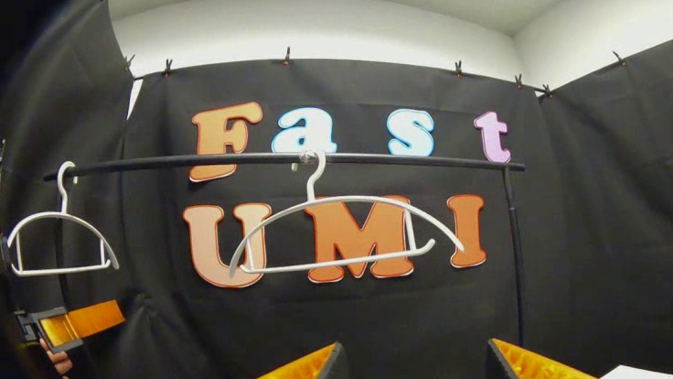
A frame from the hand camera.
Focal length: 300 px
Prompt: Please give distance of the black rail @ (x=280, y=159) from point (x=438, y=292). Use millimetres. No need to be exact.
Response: 783

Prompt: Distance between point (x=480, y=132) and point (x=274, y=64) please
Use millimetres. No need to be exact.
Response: 988

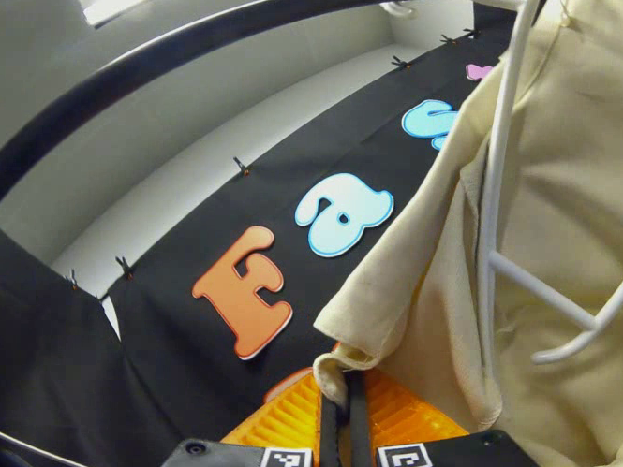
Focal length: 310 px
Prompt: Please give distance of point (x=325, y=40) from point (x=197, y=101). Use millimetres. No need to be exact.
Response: 1057

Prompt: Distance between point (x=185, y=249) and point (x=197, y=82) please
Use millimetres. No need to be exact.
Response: 1166

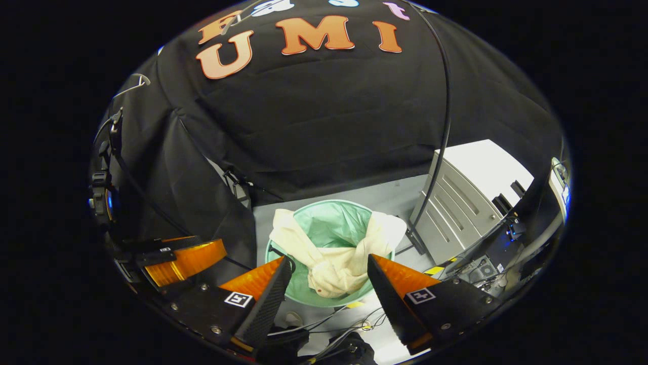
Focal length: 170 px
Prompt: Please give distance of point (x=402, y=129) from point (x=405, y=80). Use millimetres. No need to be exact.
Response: 340

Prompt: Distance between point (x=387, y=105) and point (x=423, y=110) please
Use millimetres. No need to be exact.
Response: 272

